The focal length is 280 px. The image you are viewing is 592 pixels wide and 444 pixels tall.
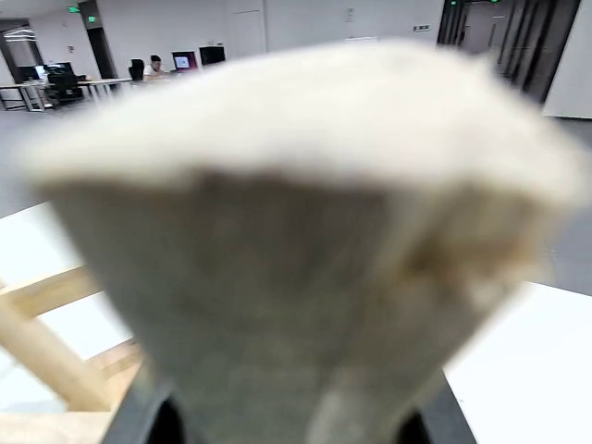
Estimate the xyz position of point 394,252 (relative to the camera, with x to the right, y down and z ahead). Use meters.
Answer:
(0.017, 0.002, 0.047)

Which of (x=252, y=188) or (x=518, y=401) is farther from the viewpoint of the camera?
(x=518, y=401)

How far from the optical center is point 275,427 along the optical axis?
6.1 cm

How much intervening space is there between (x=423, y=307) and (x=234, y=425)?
48mm

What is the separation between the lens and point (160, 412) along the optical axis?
0.062m

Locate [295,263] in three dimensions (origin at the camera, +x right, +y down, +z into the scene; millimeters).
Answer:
(0, 4, 45)

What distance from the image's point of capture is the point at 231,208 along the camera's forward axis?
0.139 feet

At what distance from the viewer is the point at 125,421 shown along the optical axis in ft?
0.200

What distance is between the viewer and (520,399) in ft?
0.860

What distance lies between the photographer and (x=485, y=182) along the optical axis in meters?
0.051

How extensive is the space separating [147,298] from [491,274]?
62 mm

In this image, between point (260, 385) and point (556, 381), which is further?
point (556, 381)

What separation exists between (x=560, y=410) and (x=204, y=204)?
36.9 cm

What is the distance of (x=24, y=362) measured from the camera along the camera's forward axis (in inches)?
7.18

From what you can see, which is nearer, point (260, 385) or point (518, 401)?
point (260, 385)

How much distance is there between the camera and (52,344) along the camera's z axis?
0.639 ft

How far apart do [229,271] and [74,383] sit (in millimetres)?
246

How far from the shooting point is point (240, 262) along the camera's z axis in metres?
0.045

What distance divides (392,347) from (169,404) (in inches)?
2.01

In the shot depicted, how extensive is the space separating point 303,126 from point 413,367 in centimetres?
5.6

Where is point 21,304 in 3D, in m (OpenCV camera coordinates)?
(-0.169, 0.040, 0.172)
